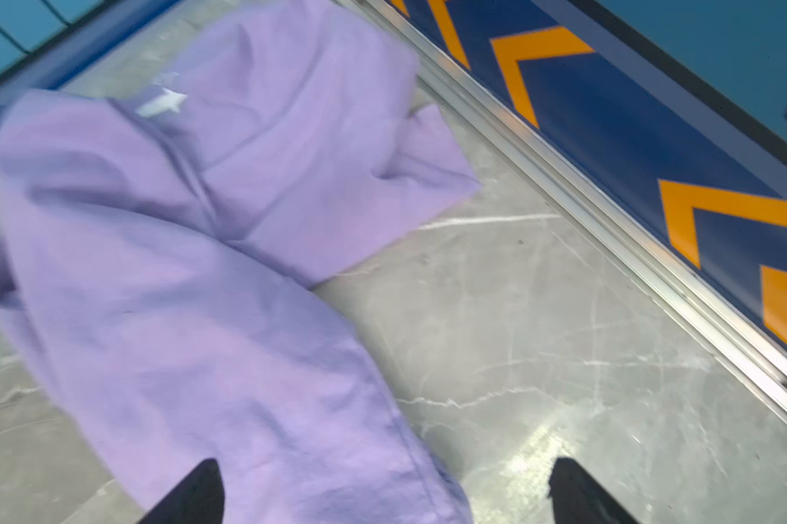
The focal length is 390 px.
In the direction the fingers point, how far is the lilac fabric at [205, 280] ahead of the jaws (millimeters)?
138 mm.

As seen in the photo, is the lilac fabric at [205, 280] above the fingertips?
Yes.

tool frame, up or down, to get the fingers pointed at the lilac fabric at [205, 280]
Down.

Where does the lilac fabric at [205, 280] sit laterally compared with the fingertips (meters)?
0.104 m left.

